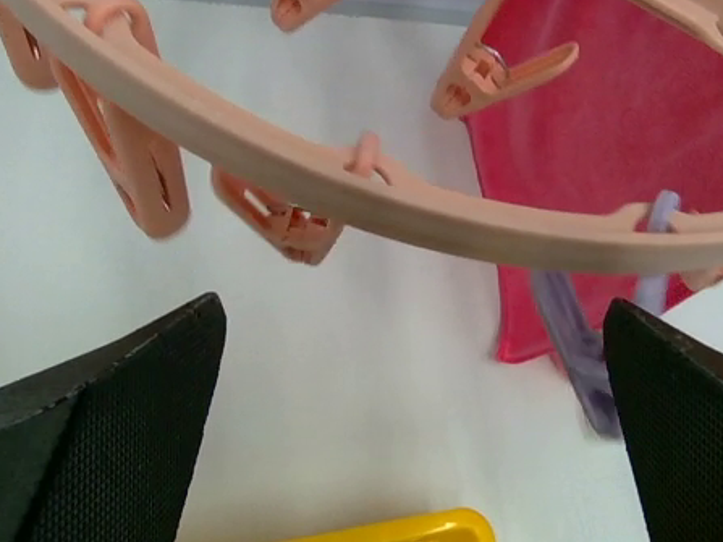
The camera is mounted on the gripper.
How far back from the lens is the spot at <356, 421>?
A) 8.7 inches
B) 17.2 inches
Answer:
B) 17.2 inches
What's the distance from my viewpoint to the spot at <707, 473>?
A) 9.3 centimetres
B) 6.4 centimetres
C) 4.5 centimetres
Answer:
A) 9.3 centimetres
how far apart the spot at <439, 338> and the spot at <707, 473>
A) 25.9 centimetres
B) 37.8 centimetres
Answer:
B) 37.8 centimetres
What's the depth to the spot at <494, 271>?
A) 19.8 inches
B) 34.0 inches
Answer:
A) 19.8 inches
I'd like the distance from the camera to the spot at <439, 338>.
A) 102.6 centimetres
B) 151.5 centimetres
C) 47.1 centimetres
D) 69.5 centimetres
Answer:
C) 47.1 centimetres
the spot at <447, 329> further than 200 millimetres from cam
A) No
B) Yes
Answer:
B) Yes
